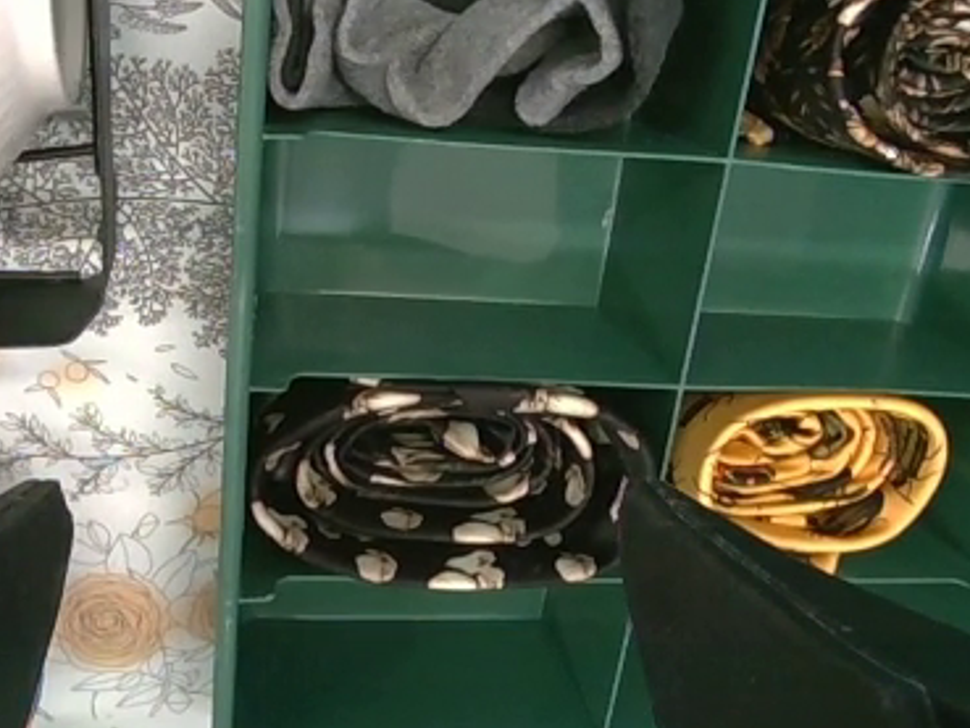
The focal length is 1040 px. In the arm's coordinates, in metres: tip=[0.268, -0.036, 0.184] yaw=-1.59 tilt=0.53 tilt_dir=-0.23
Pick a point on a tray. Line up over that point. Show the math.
Tray: at (650, 264)
Where the gripper would land: (279, 234)
Offset right in the picture ≈ 0.102 m
Offset up in the picture ≈ -0.004 m
Picture right, in the arm's axes = (cos(yaw), sin(yaw)) = (cos(-1.59), sin(-1.59)) = (-0.019, -1.000)
Picture up, in the arm's axes = (-sin(yaw), cos(yaw)) = (1.000, -0.019)
Move = offset right · picture right + offset up · picture up = 0.102 · (-0.019, -1.000) + (-0.004) · (1.000, -0.019) = (-0.006, -0.102) m
Goal = tip + move = (0.268, -0.036) + (-0.006, -0.102) = (0.262, -0.138) m
Length of the move = √((-0.006)² + (-0.102)²) = 0.102 m
Lined up to begin with (within 0.02 m)? 0.102 ≥ 0.02, so no
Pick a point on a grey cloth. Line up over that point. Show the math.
Grey cloth: at (440, 1)
Where the gripper would land: (279, 234)
Offset right in the picture ≈ 0.038 m
Offset up in the picture ≈ 0.067 m
Picture right, in the arm's axes = (cos(yaw), sin(yaw)) = (cos(-1.59), sin(-1.59)) = (-0.019, -1.000)
Picture up, in the arm's axes = (-sin(yaw), cos(yaw)) = (1.000, -0.019)
Move = offset right · picture right + offset up · picture up = 0.038 · (-0.019, -1.000) + 0.067 · (1.000, -0.019) = (0.066, -0.039) m
Goal = tip + move = (0.268, -0.036) + (0.066, -0.039) = (0.334, -0.075) m
Length of the move = √(0.066² + (-0.039)²) = 0.077 m
Lined up to begin with (within 0.02 m)? 0.077 ≥ 0.02, so no
